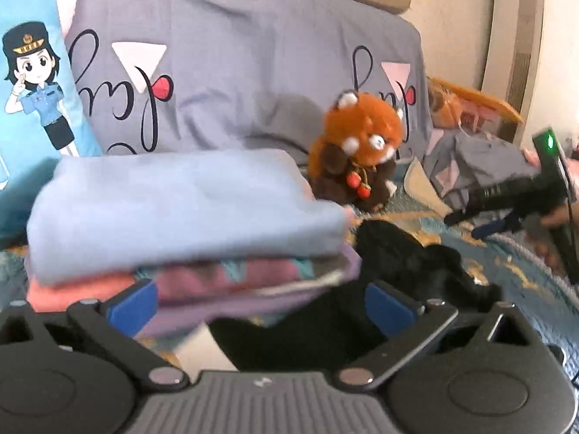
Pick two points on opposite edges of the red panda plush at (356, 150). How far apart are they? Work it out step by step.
Real size ≈ 15.4 cm
Edges: (315, 141), (394, 158)
Apparent size = √((394 − 315)² + (158 − 141)²) = 81 px
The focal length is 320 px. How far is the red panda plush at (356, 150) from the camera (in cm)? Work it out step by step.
Distance from the camera = focal length × real size / apparent size = 320 × 15.4 / 81 = 60.8 cm
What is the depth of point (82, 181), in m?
0.290
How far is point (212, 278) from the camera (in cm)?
28.1
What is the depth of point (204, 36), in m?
0.544
